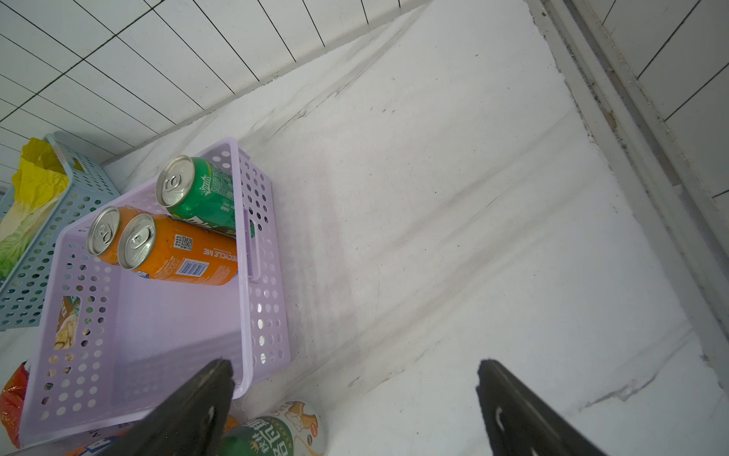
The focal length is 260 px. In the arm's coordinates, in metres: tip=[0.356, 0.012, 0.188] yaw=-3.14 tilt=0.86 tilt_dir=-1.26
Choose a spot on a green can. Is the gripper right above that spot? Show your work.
Green can: pixel (193, 190)
Where the gripper would land: (416, 345)
Error right in the image ≈ -0.196 m
Error up in the image ≈ 0.133 m
Image right, in the arm's axes = (cos(yaw), sin(yaw)) = (cos(-3.14), sin(-3.14)) = (-1.000, -0.002)
Image up, in the arm's axes = (-sin(yaw), cos(yaw)) = (0.002, -1.000)
Move = error right × image right + error up × image up = -0.196 × (-1.000, -0.002) + 0.133 × (0.002, -1.000) = (0.196, -0.133) m
Goal = tip + move = (0.356, 0.012) + (0.196, -0.133) = (0.552, -0.121) m
Length of the move = √(0.196² + (-0.133)²) = 0.237 m
Lined up (within 0.02 m)? 0.237 ≥ 0.02, so no
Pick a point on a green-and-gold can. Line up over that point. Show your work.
Green-and-gold can: pixel (287, 431)
Where the gripper would land: (416, 345)
Error right in the image ≈ -0.106 m
Error up in the image ≈ -0.064 m
Image right, in the arm's axes = (cos(yaw), sin(yaw)) = (cos(-3.14), sin(-3.14)) = (-1.000, -0.002)
Image up, in the arm's axes = (-sin(yaw), cos(yaw)) = (0.002, -1.000)
Move = error right × image right + error up × image up = -0.106 × (-1.000, -0.002) + (-0.064) × (0.002, -1.000) = (0.106, 0.064) m
Goal = tip + move = (0.356, 0.012) + (0.106, 0.064) = (0.462, 0.076) m
Length of the move = √(0.106² + 0.064²) = 0.124 m
Lined up before the move (within 0.02 m)? 0.124 ≥ 0.02, so no
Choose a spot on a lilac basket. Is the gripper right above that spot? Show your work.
Lilac basket: pixel (153, 328)
Where the gripper would land: (416, 345)
Error right in the image ≈ -0.379 m
Error up in the image ≈ 0.010 m
Image right, in the arm's axes = (cos(yaw), sin(yaw)) = (cos(-3.14), sin(-3.14)) = (-1.000, -0.002)
Image up, in the arm's axes = (-sin(yaw), cos(yaw)) = (0.002, -1.000)
Move = error right × image right + error up × image up = -0.379 × (-1.000, -0.002) + 0.010 × (0.002, -1.000) = (0.379, -0.009) m
Goal = tip + move = (0.356, 0.012) + (0.379, -0.009) = (0.735, 0.003) m
Length of the move = √(0.379² + (-0.009)²) = 0.379 m
Lined up (within 0.02 m)? 0.379 ≥ 0.02, so no
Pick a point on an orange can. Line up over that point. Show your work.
Orange can: pixel (168, 249)
Where the gripper would land: (416, 345)
Error right in the image ≈ -0.227 m
Error up in the image ≈ 0.081 m
Image right, in the arm's axes = (cos(yaw), sin(yaw)) = (cos(-3.14), sin(-3.14)) = (-1.000, -0.002)
Image up, in the arm's axes = (-sin(yaw), cos(yaw)) = (0.002, -1.000)
Move = error right × image right + error up × image up = -0.227 × (-1.000, -0.002) + 0.081 × (0.002, -1.000) = (0.227, -0.081) m
Goal = tip + move = (0.356, 0.012) + (0.227, -0.081) = (0.583, -0.069) m
Length of the move = √(0.227² + (-0.081)²) = 0.241 m
Lined up before the move (within 0.02 m)? 0.241 ≥ 0.02, so no
